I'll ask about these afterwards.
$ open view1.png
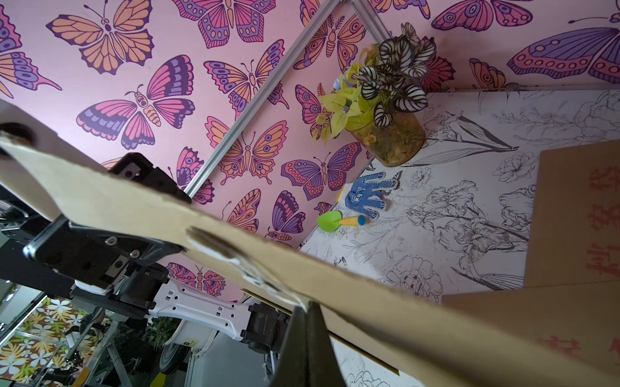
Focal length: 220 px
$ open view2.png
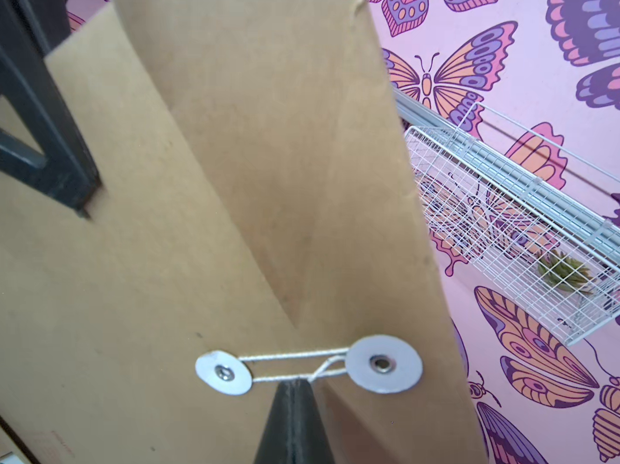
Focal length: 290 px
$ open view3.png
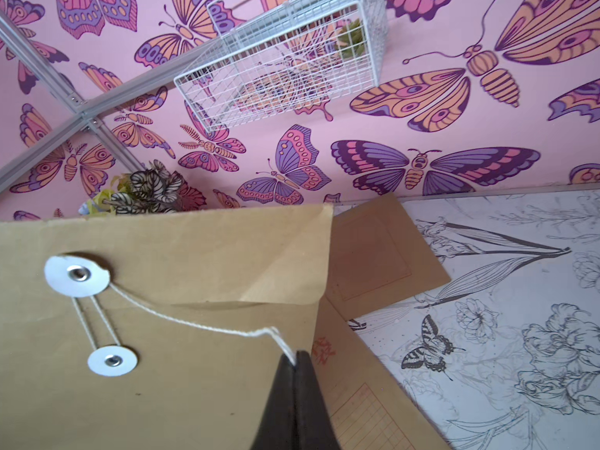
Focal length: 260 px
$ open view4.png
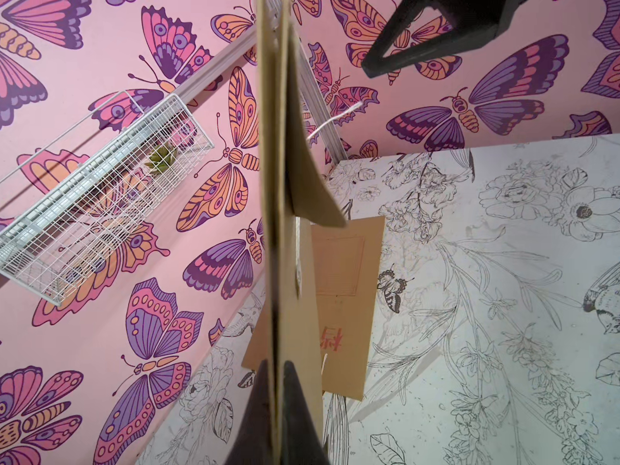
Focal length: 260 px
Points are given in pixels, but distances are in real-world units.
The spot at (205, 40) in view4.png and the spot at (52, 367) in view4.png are 63.0 centimetres apart.
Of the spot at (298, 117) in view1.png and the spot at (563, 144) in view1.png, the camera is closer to the spot at (563, 144) in view1.png.
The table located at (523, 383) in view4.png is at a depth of 33.0 centimetres.
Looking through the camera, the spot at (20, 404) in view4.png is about 34.8 centimetres away.
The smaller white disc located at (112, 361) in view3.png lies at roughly 14.6 centimetres from the camera.
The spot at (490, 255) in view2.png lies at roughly 51.2 centimetres from the camera.
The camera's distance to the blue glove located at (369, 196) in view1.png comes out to 65.5 centimetres.
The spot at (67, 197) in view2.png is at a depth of 9.3 centimetres.
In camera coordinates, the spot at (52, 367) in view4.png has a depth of 37.3 centimetres.
